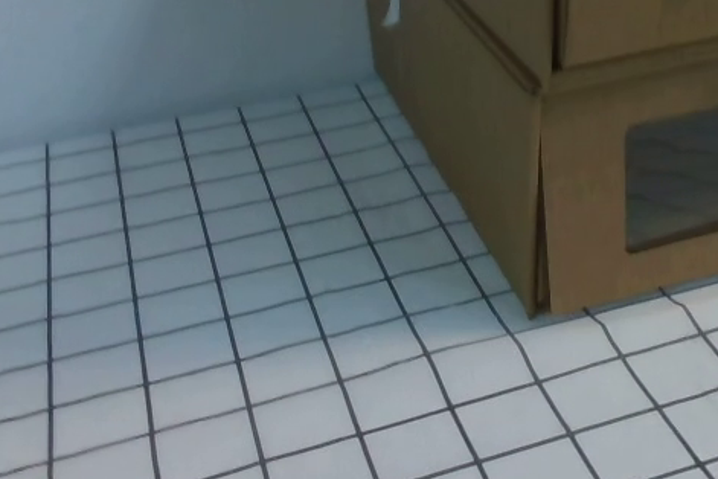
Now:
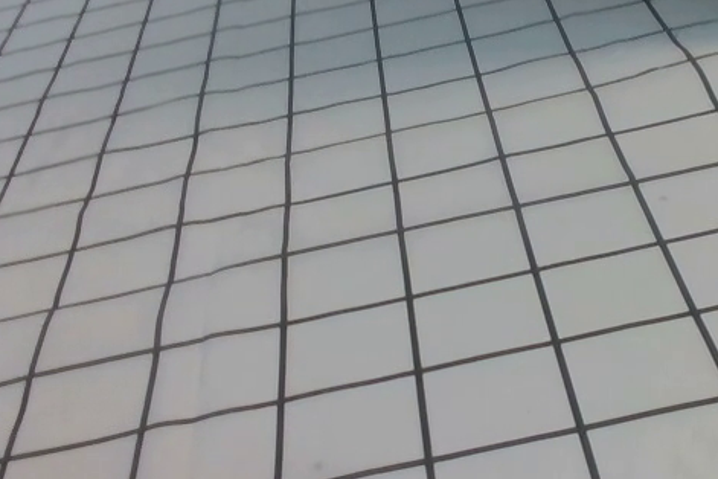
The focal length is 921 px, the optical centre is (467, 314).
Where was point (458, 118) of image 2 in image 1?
[220, 414]
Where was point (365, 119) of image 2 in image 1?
[127, 416]
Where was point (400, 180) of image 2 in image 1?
out of view
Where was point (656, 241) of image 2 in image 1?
out of view
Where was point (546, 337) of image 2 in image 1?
out of view
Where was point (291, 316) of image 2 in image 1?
out of view
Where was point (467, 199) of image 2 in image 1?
out of view
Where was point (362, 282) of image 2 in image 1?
out of view
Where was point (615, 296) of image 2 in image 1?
out of view
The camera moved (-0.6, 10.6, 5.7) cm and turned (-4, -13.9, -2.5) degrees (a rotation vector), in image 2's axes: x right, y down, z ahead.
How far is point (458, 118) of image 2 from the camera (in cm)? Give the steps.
Match in image 1: (220, 414)
Lens distortion: small
Without the rotation = (220, 414) rotated by (4, 13.9, 2.5) degrees = (447, 341)
Parallax in y = 341 - 118 = 223 px
Pixels from centre = 341 - 314 = 27 px
Depth = (focal length * move down - pixels from centre * move ahead) / parallax = (921 * 10.6 - 27 * 5.7) / 223 = (9762.6 - 153.9) / 223 = 9608.7 / 223 = 43.1 cm
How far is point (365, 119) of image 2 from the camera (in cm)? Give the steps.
Match in image 1: (127, 416)
Lens distortion: small
Without the rotation = (127, 416) rotated by (4, 13.9, 2.5) degrees = (363, 338)
Parallax in y = 338 - 119 = 219 px
Pixels from centre = 338 - 314 = 24 px
Depth = (focal length * move down - pixels from centre * move ahead) / parallax = (921 * 10.6 - 24 * 5.7) / 219 = (9762.6 - 136.8) / 219 = 9625.8 / 219 = 44.0 cm
